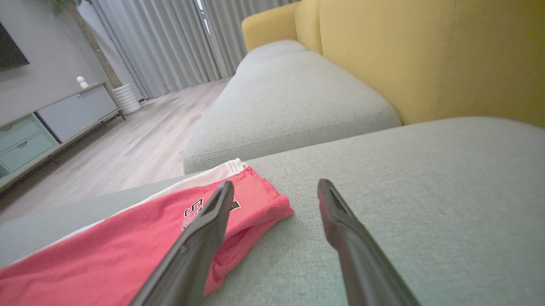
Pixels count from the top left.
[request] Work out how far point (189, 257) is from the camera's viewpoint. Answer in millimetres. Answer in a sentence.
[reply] Seen from the camera, point (189, 257) lies at a depth of 69 mm.
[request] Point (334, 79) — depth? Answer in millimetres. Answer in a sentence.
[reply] Relative to the camera, point (334, 79) sits at a depth of 657 mm.
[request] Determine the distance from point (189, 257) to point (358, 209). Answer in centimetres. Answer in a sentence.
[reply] In the real scene, point (189, 257) and point (358, 209) are separated by 17.8 cm, point to point.
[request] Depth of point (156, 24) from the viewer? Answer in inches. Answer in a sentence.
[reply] The range from the camera to point (156, 24) is 114.9 in.
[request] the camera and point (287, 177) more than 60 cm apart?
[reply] No.
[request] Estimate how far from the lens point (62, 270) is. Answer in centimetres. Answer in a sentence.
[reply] From the lens, point (62, 270) is about 18.5 cm away.
